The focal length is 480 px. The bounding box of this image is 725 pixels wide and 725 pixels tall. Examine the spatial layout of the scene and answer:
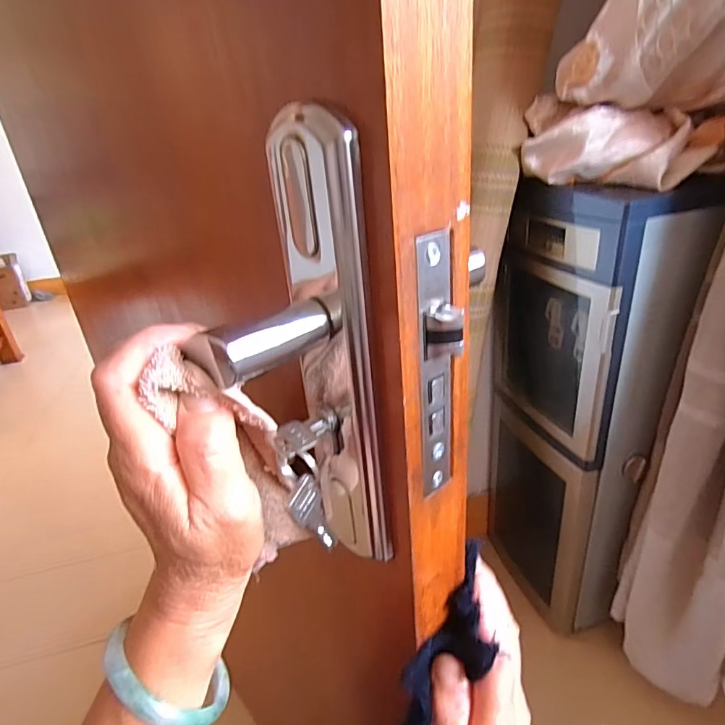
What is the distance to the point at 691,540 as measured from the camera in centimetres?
78.0

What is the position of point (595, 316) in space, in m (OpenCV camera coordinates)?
(0.355, -0.070, 0.725)

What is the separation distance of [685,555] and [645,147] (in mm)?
647

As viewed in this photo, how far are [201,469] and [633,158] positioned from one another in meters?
0.730

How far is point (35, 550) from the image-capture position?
163.4cm

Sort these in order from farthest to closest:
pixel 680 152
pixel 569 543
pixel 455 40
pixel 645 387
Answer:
1. pixel 569 543
2. pixel 645 387
3. pixel 680 152
4. pixel 455 40

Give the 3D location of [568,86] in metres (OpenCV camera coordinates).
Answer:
(0.289, -0.388, 0.669)

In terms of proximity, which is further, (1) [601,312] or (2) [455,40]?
(1) [601,312]

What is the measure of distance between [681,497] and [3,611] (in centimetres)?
181.5

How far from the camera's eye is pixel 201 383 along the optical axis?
0.607ft

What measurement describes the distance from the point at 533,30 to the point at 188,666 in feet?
2.826

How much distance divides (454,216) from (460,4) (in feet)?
0.219

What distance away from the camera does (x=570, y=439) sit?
851 millimetres

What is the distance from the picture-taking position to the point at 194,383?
0.608 ft

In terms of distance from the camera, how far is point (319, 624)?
1.114 m

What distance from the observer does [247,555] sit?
0.714ft

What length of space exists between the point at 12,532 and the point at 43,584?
228 millimetres

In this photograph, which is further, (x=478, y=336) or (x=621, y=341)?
(x=478, y=336)

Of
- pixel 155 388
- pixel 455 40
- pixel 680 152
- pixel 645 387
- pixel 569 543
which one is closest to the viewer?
pixel 455 40

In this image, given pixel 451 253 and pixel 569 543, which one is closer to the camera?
pixel 451 253

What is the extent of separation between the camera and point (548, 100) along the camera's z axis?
733 mm

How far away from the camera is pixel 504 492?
3.927 ft

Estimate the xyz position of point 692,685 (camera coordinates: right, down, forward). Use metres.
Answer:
(0.584, 0.571, 0.842)
